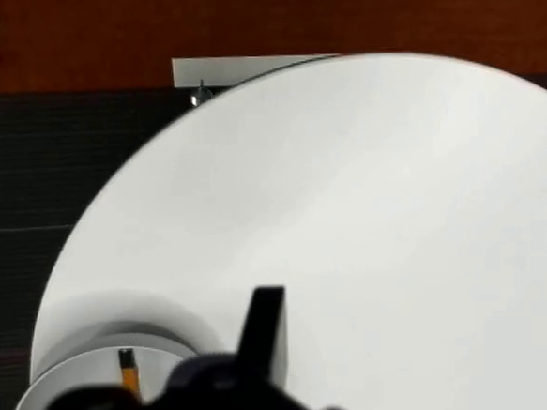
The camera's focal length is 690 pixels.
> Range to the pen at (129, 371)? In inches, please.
roughly 22.2 inches
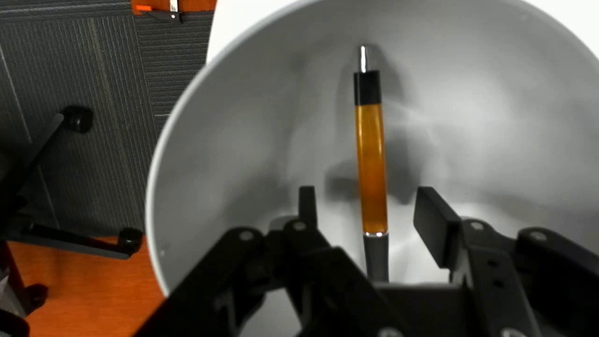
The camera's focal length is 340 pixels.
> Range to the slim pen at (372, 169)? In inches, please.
roughly 6.0 inches
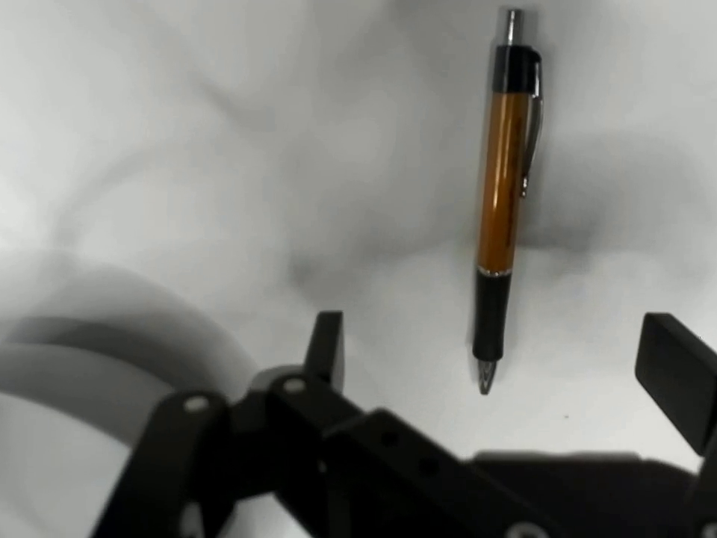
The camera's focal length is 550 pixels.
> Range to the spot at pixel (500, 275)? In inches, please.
roughly 7.7 inches
